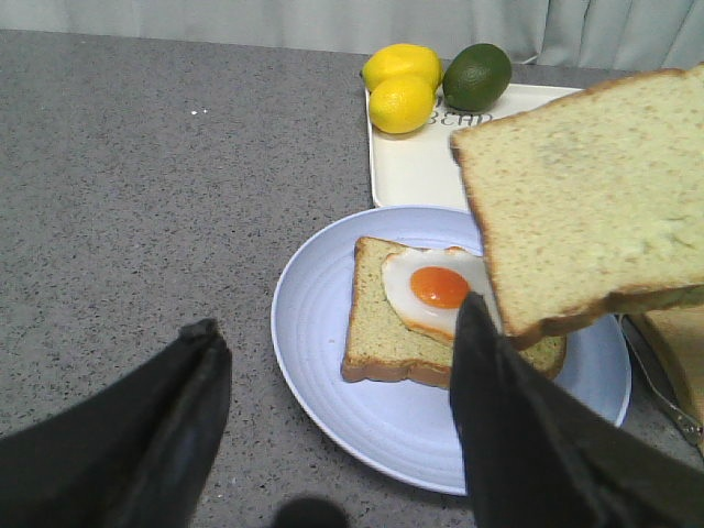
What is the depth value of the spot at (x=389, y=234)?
Looks like 42.1 cm.
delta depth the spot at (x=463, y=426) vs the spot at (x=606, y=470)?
The spot at (x=463, y=426) is 4.6 cm farther back.
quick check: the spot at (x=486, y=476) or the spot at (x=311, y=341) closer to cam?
The spot at (x=486, y=476) is the nearer one.
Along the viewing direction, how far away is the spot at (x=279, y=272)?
It's 40.3 cm away.
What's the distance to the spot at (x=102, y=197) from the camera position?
Its depth is about 45.2 cm.
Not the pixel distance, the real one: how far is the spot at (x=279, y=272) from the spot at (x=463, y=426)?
Estimated: 30.0 cm.
